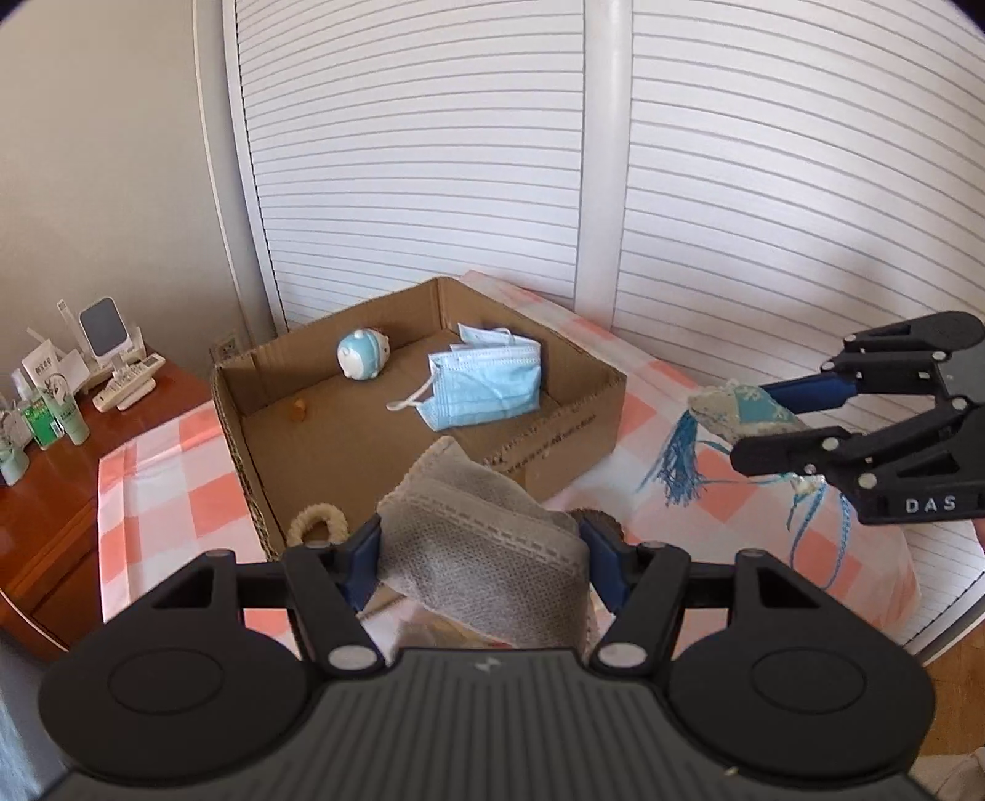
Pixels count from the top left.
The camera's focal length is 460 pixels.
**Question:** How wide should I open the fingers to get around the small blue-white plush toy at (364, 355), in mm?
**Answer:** 49 millimetres

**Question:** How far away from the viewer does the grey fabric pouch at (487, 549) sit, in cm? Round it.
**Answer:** 13 centimetres

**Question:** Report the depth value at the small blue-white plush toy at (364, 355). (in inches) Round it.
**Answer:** 16 inches

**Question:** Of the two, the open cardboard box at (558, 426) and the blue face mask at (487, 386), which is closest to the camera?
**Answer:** the open cardboard box

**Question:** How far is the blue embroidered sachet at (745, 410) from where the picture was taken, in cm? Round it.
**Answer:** 18 centimetres

